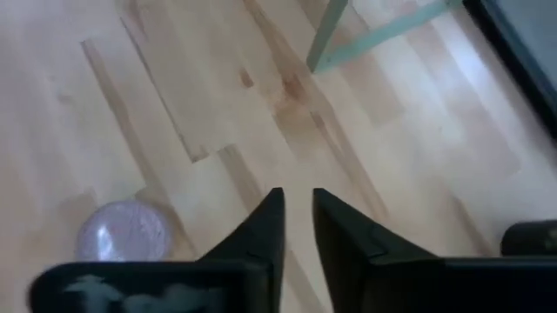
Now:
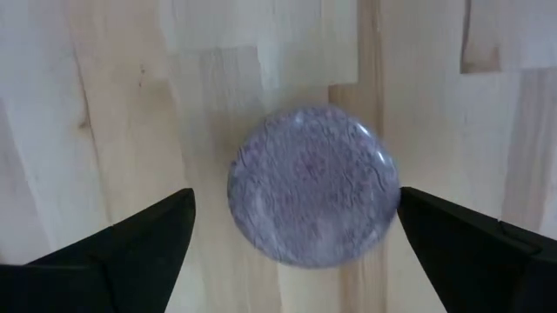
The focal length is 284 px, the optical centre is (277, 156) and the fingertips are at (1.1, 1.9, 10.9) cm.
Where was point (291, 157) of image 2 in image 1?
[103, 226]
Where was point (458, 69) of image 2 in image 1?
[190, 162]
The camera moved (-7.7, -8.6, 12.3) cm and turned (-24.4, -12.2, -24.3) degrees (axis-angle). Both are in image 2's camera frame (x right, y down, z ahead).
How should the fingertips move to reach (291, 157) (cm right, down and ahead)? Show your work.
In image 1: (103, 226)
Lens distortion: small
Without the rotation = (103, 226) rotated by (24.4, 12.2, 24.3) degrees = (185, 44)
Parallax in y = 44 - 157 = -113 px
Pixels from centre = 44 - 156 = -112 px
Depth = (focal length * move down - pixels from centre * move ahead) / parallax = (284 * (-8.6) - (-112) * 12.3) / (-113) = (-2442.4 - (-1377.6)) / (-113) = -1064.8 / (-113) = 9.4 cm
Right of the camera = (x - centre x) * depth / focal length = (291 - 277) * 9.4 / 284 = 0.5 cm
Down from the camera = (y - centre y) * depth / focal length = (157 - 156) * 9.4 / 284 = 0.0 cm
Offset = (right, down, depth) - fingertips = (0.5, 0.0, 9.4) - (1.1, 1.9, 10.9) = (-0.6, -1.9, -1.5) cm
Between the fingers? no
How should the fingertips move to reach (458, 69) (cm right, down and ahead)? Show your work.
In image 1: (190, 162)
Lens distortion: small
Without the rotation = (190, 162) rotated by (24.4, 12.2, 24.3) degrees = (279, 13)
Parallax in x = 279 - 458 = -179 px
Pixels from centre = 279 - 277 = 2 px
Depth = (focal length * move right - pixels from centre * move ahead) / parallax = (284 * (-7.7) - 2 * 12.3) / (-179) = (-2186.8 - 24.6) / (-179) = -2211.4 / (-179) = 12.4 cm
Right of the camera = (x - centre x) * depth / focal length = (458 - 277) * 12.4 / 284 = 7.9 cm
Down from the camera = (y - centre y) * depth / focal length = (69 - 156) * 12.4 / 284 = -3.8 cm
Offset = (right, down, depth) - fingertips = (7.9, -3.8, 12.4) - (1.1, 1.9, 10.9) = (6.8, -5.7, 1.5) cm
Between the fingers? no
